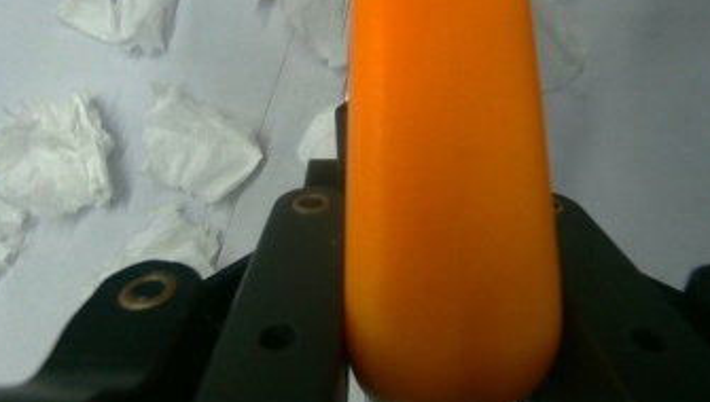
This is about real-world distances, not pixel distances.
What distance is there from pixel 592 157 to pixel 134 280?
0.15 metres

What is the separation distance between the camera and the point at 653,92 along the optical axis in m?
0.16

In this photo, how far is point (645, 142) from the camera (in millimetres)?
154

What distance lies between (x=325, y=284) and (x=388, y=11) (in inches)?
1.62

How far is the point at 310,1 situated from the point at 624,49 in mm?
119

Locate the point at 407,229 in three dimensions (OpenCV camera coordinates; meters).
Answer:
(0.007, 0.004, 0.061)

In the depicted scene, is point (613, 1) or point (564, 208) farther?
point (613, 1)

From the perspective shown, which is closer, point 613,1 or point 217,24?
point 613,1

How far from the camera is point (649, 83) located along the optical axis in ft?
0.52

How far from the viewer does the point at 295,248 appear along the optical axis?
7.6 centimetres

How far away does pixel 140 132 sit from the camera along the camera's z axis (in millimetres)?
201

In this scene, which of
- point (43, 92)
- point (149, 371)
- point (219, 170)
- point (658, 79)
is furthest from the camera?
point (43, 92)

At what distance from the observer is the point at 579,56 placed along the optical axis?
0.16m

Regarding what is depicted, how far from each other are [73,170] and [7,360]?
85mm

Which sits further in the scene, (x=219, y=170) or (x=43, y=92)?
(x=43, y=92)

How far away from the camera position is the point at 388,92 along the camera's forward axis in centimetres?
6.4

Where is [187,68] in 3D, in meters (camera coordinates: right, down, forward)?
(-0.073, -0.058, 0.202)

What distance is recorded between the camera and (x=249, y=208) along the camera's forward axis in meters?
0.18

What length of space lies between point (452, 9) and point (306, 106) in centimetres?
12.5

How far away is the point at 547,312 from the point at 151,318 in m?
0.05

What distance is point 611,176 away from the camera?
6.11 inches

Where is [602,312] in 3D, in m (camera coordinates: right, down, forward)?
(0.033, 0.015, 0.060)

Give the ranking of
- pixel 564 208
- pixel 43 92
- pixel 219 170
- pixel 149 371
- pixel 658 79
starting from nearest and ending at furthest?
pixel 149 371 → pixel 564 208 → pixel 658 79 → pixel 219 170 → pixel 43 92
